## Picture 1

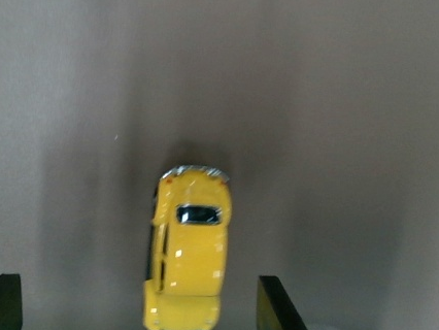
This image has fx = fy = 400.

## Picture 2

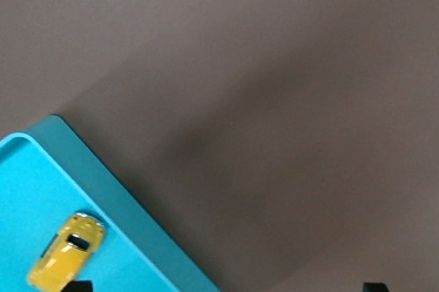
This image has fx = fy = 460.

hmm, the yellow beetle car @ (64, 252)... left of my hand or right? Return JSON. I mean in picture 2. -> {"answer": "left"}
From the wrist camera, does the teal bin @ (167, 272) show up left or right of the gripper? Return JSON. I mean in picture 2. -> {"answer": "left"}
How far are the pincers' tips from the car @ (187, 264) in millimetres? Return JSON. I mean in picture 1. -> {"answer_mm": 58}
